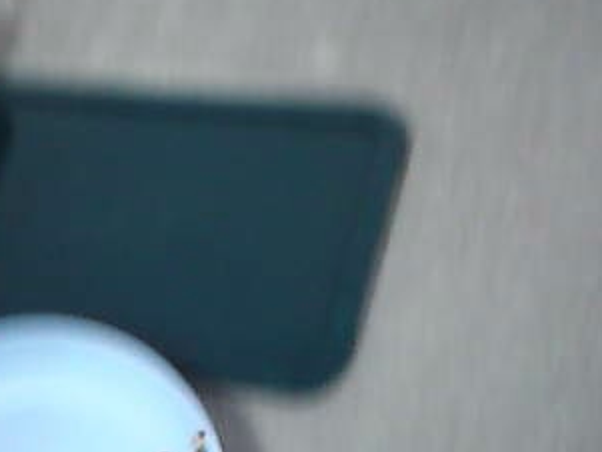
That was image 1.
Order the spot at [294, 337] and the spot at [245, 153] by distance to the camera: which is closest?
Closer: the spot at [294, 337]

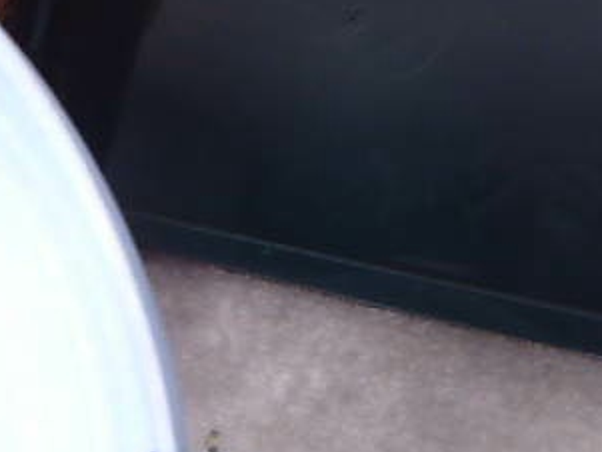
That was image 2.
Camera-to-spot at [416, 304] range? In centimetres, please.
Around 26.5 centimetres.

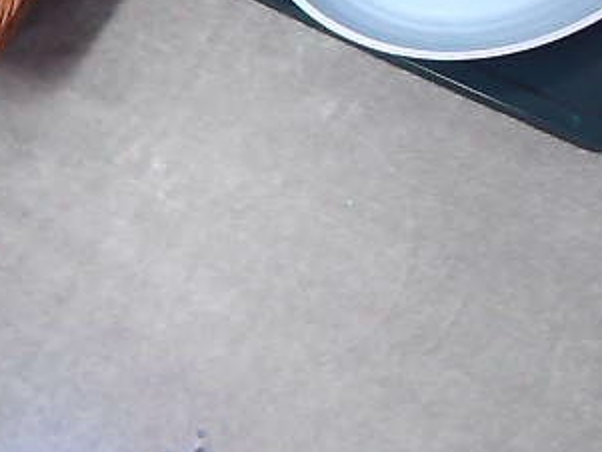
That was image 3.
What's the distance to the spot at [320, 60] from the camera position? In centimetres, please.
I'd say 42.6 centimetres.

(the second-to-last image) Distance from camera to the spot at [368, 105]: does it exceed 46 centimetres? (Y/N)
N

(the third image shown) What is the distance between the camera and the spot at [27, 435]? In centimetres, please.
The spot at [27, 435] sits about 40.6 centimetres away.

